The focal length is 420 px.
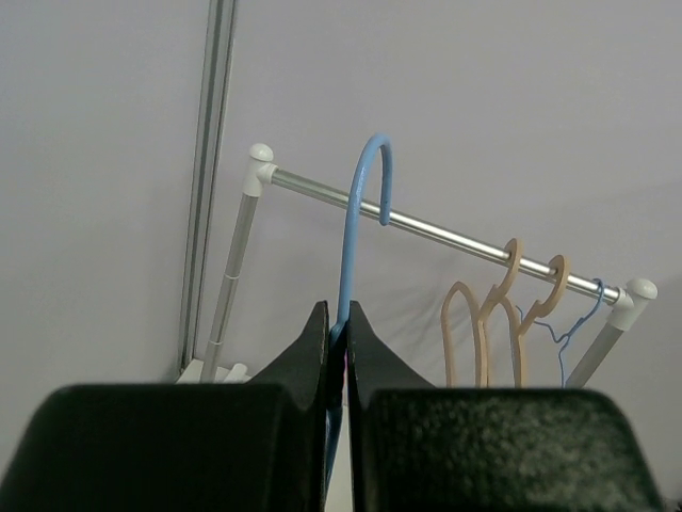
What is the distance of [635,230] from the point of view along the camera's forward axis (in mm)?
687

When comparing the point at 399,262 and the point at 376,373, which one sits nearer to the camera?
the point at 376,373

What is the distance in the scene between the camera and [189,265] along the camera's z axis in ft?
2.65

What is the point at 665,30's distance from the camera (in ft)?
1.83

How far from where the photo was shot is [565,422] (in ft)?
0.11

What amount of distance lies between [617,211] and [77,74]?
766 millimetres

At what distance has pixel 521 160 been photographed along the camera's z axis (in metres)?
0.66

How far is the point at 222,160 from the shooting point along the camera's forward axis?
2.387 feet

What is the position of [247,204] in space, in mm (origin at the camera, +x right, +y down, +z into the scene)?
(-125, -71, 539)

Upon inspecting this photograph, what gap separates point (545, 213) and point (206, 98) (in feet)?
1.93

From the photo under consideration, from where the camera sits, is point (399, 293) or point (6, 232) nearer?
point (6, 232)

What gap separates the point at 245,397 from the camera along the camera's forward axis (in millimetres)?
34

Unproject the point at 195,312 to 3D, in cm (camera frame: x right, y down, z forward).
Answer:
(-31.4, 11.1, 87.5)

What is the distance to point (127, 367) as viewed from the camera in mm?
679

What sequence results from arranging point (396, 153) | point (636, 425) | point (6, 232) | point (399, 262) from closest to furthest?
point (6, 232), point (396, 153), point (399, 262), point (636, 425)

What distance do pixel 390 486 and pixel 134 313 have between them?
70.5 centimetres

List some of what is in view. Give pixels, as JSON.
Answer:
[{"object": "blue hanger", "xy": [357, 189]}]

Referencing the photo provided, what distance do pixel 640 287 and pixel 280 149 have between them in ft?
1.80
